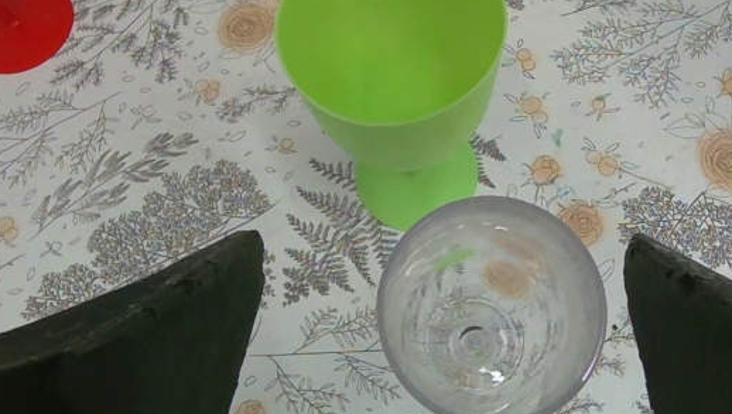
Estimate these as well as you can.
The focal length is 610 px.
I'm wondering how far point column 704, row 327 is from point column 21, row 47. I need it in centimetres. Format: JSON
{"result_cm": 45.9}

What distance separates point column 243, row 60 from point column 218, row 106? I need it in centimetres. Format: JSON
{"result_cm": 3.6}

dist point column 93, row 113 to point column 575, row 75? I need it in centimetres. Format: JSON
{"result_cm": 31.2}

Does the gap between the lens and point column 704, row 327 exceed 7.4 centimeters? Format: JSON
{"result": true}

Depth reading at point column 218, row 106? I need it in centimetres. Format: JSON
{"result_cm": 40.3}

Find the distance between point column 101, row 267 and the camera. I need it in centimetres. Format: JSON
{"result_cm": 38.2}

